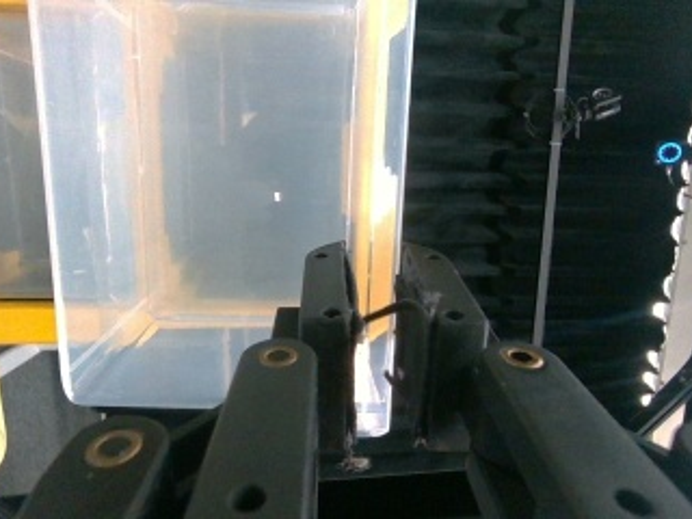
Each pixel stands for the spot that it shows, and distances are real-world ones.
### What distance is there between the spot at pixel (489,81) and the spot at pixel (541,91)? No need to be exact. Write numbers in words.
twenty-six centimetres

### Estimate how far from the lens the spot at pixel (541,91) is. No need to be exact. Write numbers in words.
two hundred twenty centimetres

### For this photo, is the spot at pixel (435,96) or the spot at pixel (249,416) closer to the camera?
the spot at pixel (249,416)

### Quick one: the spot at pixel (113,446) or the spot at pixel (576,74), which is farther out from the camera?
the spot at pixel (576,74)

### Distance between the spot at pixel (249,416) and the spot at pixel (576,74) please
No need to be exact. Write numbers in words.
two hundred fifty-nine centimetres

